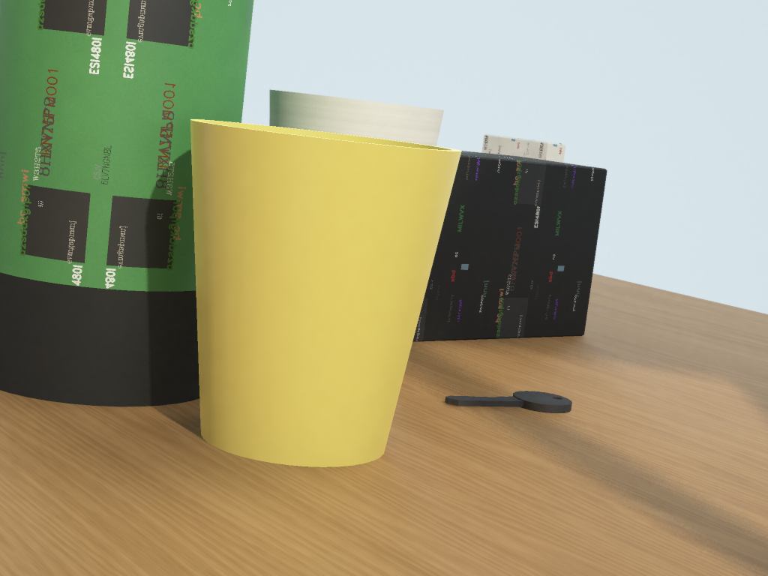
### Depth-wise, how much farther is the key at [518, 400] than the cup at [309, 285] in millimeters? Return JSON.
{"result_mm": 132}

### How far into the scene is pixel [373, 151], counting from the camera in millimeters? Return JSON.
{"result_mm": 368}

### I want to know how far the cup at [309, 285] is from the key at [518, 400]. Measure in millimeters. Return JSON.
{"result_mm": 158}

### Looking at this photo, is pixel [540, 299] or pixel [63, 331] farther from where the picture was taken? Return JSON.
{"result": "pixel [540, 299]"}

